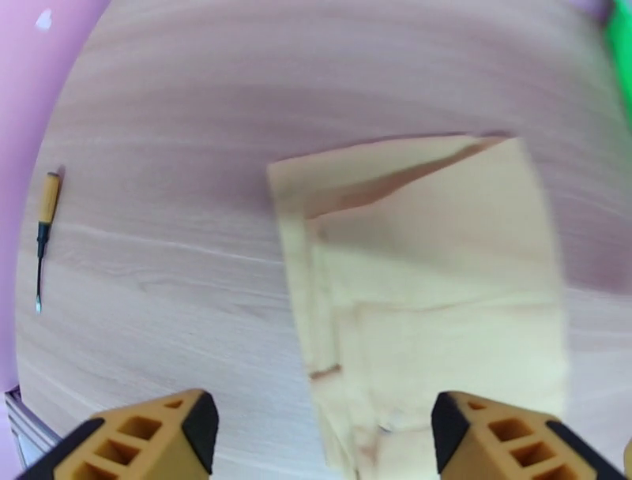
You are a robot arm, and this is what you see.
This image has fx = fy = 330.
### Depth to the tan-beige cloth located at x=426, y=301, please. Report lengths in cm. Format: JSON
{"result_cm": 23.7}

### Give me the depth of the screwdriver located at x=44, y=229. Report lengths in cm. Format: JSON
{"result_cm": 26.5}

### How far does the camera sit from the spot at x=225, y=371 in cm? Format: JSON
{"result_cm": 24.4}

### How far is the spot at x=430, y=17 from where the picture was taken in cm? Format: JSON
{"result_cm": 25.9}

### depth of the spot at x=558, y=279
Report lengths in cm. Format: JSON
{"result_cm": 22.7}

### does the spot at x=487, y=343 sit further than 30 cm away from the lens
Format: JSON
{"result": false}

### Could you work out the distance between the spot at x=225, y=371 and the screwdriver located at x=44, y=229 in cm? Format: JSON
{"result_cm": 26.2}

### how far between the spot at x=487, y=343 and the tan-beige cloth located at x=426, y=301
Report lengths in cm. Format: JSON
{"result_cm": 6.4}

